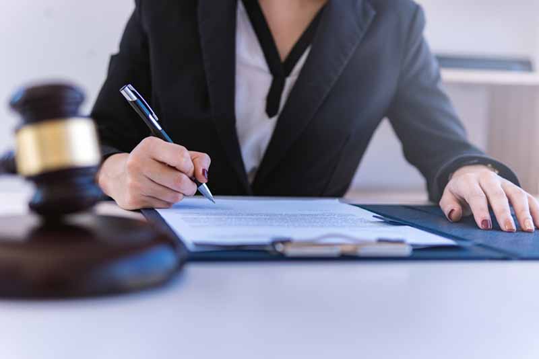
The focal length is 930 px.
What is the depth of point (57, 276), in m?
0.55
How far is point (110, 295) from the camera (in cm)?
56.5
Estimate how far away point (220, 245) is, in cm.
67.8
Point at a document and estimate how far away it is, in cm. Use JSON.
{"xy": [282, 222], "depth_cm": 78.6}
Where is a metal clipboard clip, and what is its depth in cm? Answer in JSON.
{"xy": [341, 247], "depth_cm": 66.9}
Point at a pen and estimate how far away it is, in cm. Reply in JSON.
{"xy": [155, 127], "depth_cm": 91.2}
